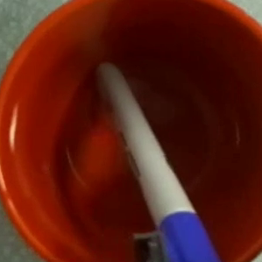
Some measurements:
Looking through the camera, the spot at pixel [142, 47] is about 23.0 centimetres away.
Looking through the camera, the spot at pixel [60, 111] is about 23.6 centimetres away.
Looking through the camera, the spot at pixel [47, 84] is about 21.0 centimetres away.
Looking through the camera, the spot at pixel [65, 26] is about 18.8 centimetres away.
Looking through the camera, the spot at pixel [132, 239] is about 23.6 centimetres away.
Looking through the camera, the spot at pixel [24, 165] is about 20.4 centimetres away.
